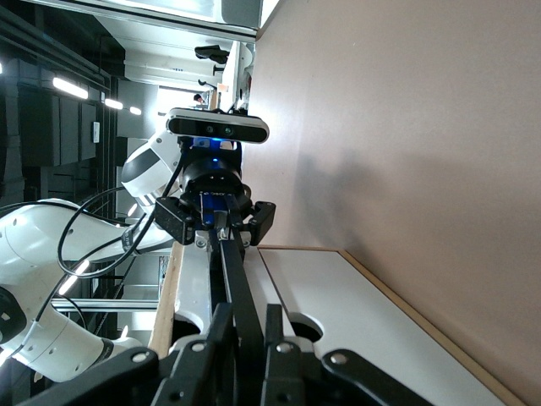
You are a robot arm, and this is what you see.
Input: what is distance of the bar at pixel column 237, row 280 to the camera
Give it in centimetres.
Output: ~19.9cm
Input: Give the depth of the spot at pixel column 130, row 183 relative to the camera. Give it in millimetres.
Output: ~439mm
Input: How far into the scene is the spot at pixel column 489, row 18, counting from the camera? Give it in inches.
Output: ~8.6in
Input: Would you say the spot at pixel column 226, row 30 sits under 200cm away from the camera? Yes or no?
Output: Yes
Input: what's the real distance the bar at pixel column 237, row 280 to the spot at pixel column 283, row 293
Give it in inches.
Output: ~3.0in
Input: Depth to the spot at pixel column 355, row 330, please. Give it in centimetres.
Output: ~22.4cm
